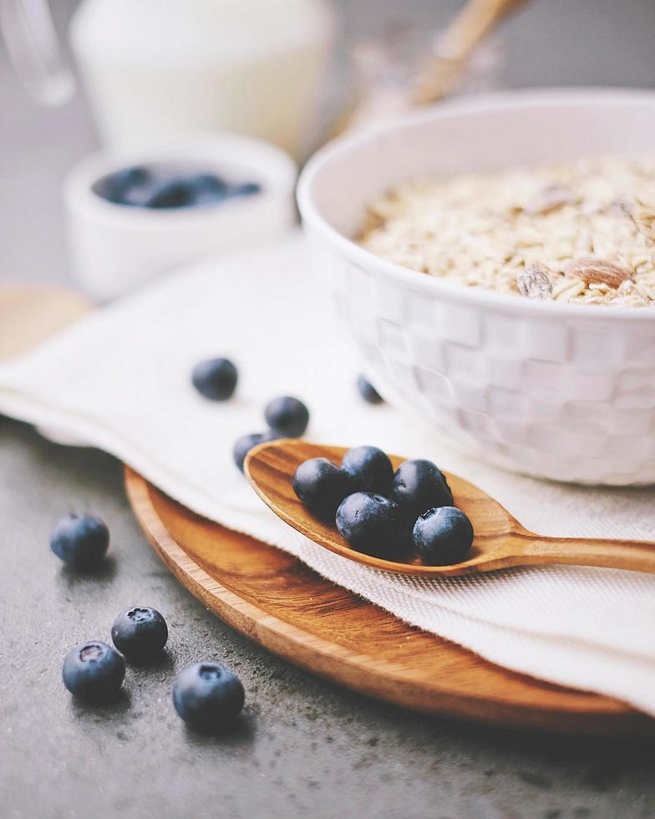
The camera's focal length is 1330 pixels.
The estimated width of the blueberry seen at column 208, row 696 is 0.015 meters.
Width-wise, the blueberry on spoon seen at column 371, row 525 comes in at 0.017 meters.
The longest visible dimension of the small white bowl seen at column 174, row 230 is 0.082 meters.
